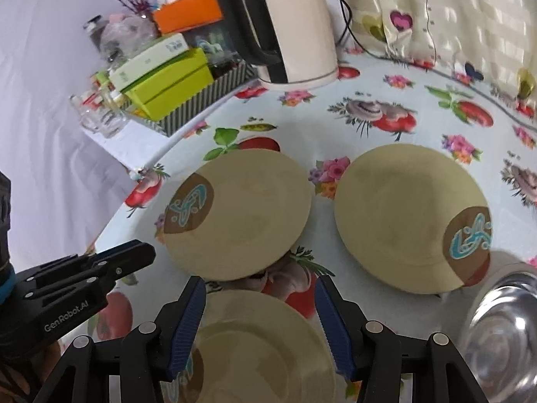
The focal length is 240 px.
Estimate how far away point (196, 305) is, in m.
0.094
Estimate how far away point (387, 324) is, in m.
0.142
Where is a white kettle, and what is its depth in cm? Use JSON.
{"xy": [263, 29], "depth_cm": 26.0}
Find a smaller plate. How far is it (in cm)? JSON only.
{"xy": [235, 216], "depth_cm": 22.6}
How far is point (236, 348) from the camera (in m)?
0.163
